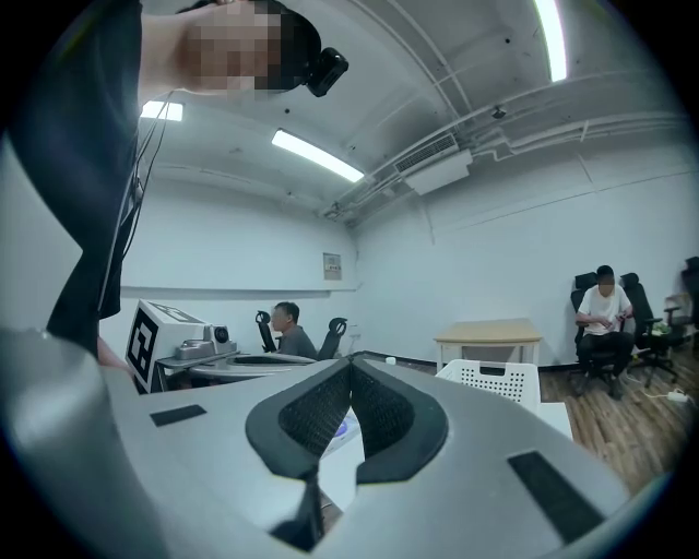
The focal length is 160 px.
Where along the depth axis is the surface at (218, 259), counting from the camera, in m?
2.190
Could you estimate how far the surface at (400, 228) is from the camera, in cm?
304.6
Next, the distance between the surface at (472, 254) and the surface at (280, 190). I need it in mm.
3335
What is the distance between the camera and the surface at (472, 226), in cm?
208.2
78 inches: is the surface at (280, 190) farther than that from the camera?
yes
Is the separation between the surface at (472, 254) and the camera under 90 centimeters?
no
